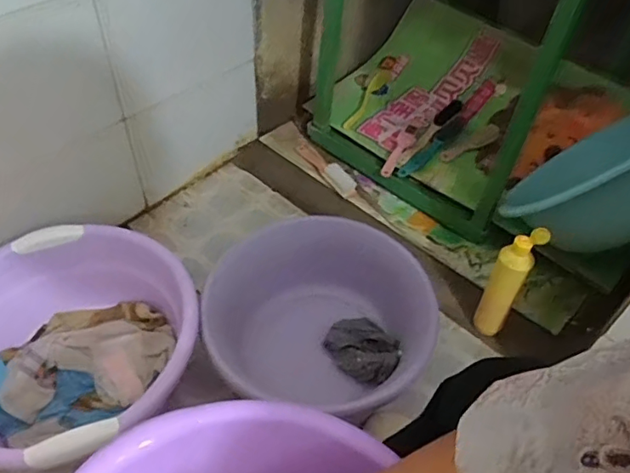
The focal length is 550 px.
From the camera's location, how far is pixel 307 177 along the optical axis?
120.9cm

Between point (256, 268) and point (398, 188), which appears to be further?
point (398, 188)

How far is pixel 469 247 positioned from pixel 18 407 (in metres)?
0.828

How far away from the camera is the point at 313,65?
124.1cm

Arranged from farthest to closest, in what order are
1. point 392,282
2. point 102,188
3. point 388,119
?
1. point 388,119
2. point 102,188
3. point 392,282

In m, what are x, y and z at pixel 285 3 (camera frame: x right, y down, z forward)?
(-0.063, -0.486, 1.139)

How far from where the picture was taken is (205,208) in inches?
46.02

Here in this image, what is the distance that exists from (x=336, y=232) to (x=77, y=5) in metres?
0.543

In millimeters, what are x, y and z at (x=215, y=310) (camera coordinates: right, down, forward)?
(-189, 139, 1031)

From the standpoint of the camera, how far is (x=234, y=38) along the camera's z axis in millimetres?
1116

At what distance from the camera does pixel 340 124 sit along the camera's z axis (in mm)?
1273

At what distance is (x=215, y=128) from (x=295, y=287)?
1.411 ft

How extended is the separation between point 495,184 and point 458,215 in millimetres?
102

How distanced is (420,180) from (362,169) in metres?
0.129

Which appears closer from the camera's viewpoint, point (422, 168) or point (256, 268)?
point (256, 268)

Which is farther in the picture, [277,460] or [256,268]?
[256,268]

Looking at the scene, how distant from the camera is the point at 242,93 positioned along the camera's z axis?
3.937 ft

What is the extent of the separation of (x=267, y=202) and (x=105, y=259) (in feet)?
1.242

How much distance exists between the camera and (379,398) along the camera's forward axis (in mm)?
765

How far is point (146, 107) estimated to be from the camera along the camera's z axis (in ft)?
3.533

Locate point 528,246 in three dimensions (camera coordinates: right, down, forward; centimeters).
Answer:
(31.6, 1.4, 81.9)

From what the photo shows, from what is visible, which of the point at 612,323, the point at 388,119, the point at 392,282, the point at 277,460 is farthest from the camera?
the point at 388,119

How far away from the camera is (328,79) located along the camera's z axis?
125.2 cm
